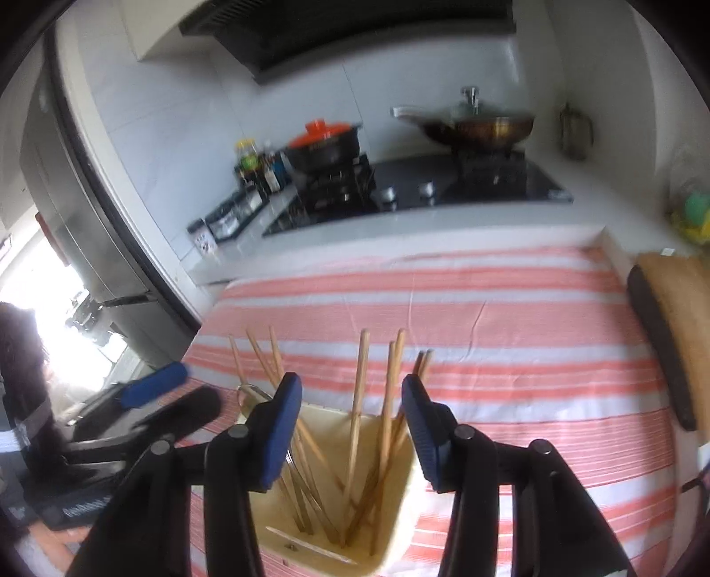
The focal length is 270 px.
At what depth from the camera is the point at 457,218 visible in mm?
458

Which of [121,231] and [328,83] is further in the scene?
[328,83]

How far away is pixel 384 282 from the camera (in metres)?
0.471

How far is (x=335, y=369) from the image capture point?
376mm

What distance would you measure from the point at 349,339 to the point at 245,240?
46.3 cm

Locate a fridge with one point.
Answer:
[80, 222]

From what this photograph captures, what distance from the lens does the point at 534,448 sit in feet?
0.220

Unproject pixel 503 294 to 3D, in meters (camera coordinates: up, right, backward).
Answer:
(0.018, 0.234, -0.369)

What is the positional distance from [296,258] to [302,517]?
18.53 inches

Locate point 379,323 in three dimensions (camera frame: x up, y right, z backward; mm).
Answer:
(-26, 44, -411)

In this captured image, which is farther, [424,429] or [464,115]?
[464,115]

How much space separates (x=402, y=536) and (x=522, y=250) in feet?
1.534

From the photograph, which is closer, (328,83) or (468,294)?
(468,294)

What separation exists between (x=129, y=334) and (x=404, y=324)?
1.506 m

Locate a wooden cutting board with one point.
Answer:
(679,320)

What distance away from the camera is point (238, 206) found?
757mm

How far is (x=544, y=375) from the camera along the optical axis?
26.2cm

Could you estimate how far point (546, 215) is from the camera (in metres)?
0.390

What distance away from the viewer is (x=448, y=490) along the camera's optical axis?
67mm
